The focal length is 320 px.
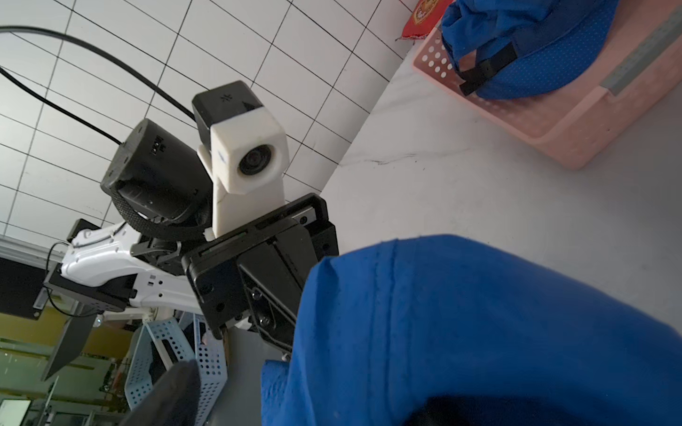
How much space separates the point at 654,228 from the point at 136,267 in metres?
0.554

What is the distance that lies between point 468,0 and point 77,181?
785 millimetres

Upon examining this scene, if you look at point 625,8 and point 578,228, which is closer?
point 578,228

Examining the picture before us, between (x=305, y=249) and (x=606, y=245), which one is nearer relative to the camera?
(x=305, y=249)

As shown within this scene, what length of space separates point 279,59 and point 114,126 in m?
0.371

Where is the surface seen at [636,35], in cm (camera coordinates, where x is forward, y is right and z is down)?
(38.0, 31.0, -17.8)

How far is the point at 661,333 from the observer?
8.6 centimetres

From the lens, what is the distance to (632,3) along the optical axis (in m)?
0.391

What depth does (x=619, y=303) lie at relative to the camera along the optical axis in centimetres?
9.0

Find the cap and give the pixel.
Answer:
(490, 344)

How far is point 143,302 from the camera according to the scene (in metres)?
0.442

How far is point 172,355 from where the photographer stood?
0.753 m

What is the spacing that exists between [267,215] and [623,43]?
17.19 inches

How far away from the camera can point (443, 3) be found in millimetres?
604

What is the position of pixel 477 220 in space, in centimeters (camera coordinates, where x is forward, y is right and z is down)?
(45.3, 17.6, 0.8)

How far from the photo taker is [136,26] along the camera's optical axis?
1.738 feet

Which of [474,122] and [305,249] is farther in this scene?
[474,122]

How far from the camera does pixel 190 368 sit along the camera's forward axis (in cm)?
8.4
